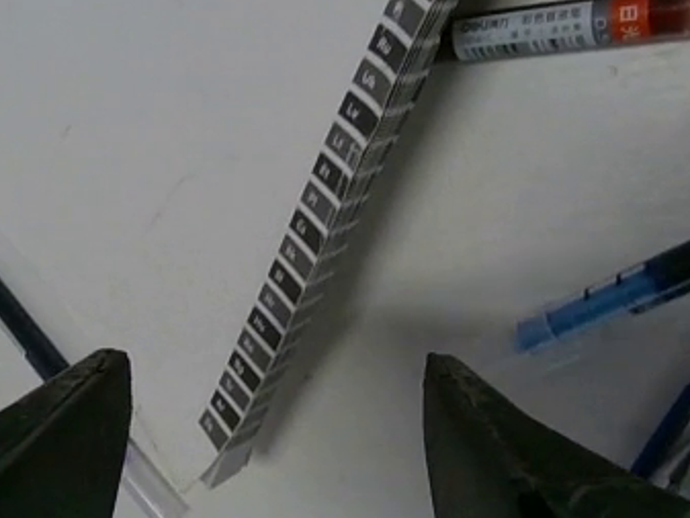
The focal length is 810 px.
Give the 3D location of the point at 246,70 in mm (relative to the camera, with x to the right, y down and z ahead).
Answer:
(-25, -47, 203)

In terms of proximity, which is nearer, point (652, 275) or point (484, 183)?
point (652, 275)

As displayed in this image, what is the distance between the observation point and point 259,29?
19.7 cm

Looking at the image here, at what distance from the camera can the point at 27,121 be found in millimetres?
276

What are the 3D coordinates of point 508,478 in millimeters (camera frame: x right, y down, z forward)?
(18, 24, 87)

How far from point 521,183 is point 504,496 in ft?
0.365

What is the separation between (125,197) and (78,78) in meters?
0.041

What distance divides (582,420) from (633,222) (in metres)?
0.049

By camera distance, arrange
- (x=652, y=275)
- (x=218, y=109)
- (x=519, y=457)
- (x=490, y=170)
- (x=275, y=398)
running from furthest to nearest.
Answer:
(x=275, y=398), (x=218, y=109), (x=490, y=170), (x=652, y=275), (x=519, y=457)

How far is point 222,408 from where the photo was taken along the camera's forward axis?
0.719 ft

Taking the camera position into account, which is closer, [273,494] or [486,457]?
[486,457]

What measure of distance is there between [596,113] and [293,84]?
6.8 cm

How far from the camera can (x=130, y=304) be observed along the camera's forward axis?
0.869 feet

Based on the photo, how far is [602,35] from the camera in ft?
0.528

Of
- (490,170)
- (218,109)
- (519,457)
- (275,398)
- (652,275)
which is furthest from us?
(275,398)

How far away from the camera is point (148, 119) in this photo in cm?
24.0

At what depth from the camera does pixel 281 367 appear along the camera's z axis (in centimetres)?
21.1

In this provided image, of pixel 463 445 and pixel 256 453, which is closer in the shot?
pixel 463 445

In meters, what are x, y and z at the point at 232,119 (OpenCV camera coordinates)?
(-0.030, -0.036, 0.210)

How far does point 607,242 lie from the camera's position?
6.98 inches

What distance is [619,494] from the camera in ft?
0.267

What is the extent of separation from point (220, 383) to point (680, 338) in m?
0.116

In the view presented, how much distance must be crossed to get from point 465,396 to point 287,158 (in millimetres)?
92
